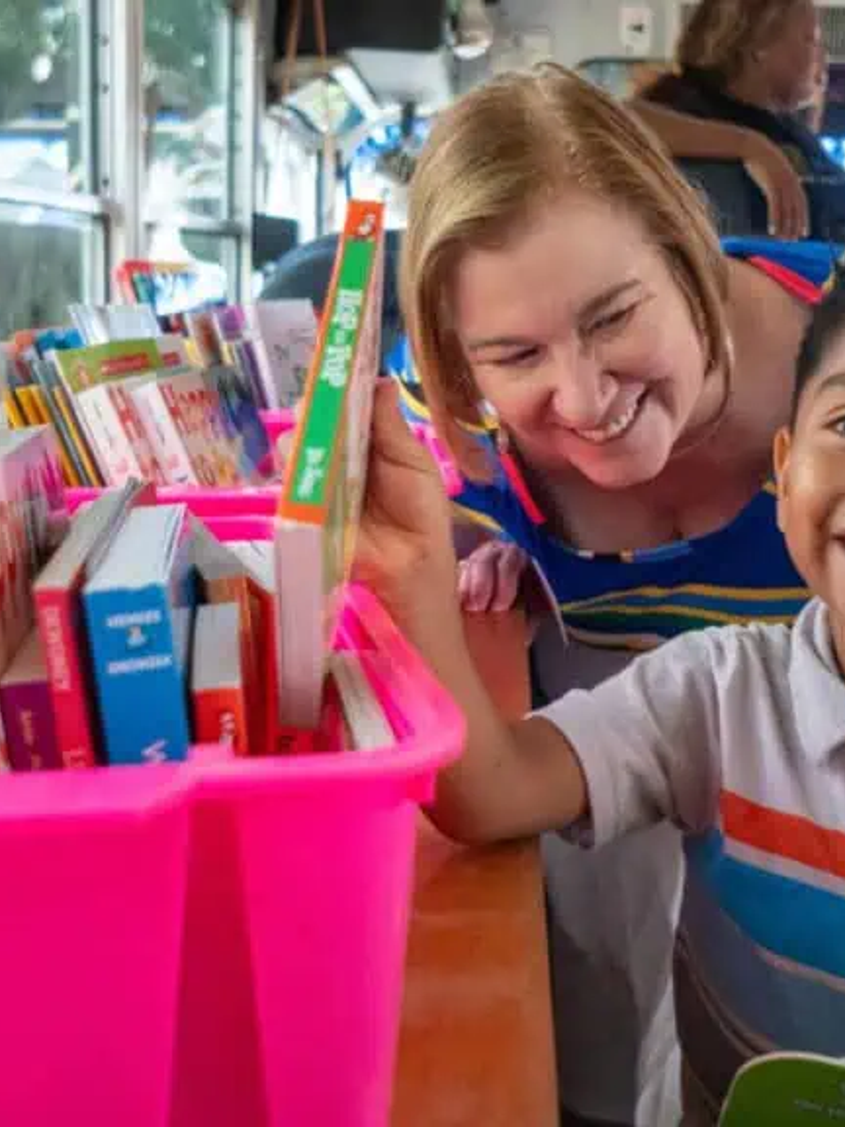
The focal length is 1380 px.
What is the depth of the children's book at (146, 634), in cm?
49.6
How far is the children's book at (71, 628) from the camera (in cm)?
50.2
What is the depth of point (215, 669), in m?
0.52
